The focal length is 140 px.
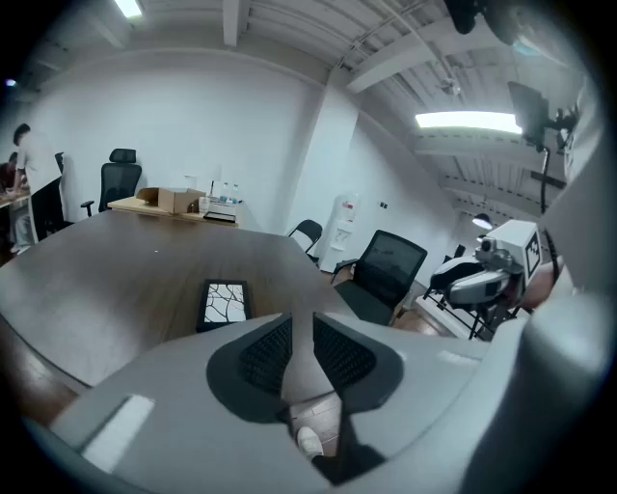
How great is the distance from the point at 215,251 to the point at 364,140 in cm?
236.4

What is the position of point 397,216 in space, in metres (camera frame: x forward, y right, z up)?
(2.571, 1.772, 0.569)

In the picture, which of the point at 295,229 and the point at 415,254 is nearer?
the point at 415,254

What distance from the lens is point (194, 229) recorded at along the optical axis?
54.3cm

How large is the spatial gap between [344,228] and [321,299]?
5.358 ft

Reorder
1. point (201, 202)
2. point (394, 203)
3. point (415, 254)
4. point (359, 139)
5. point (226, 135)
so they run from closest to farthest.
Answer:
point (201, 202) < point (415, 254) < point (226, 135) < point (359, 139) < point (394, 203)

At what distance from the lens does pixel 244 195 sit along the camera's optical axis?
1.496 metres

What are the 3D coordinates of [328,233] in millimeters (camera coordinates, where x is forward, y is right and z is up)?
(2069, 297, 180)

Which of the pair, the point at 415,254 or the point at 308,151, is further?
the point at 308,151

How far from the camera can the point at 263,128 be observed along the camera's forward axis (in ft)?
4.229

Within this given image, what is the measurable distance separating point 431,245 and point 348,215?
3.175m

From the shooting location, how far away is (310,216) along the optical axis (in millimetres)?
1769

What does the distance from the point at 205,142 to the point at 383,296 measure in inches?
85.07

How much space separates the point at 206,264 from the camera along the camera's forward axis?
1.184ft

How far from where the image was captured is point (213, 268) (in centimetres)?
35.6

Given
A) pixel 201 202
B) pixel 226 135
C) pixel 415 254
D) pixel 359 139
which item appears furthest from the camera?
pixel 359 139

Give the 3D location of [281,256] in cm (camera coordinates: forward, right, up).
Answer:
(56.8, -10.1, -4.2)

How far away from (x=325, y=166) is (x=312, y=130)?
0.430m

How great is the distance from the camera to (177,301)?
22.0 centimetres

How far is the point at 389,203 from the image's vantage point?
7.851 feet

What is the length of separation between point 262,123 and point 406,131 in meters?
2.363

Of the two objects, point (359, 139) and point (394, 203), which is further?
point (394, 203)

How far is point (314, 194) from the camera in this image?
1.661 m
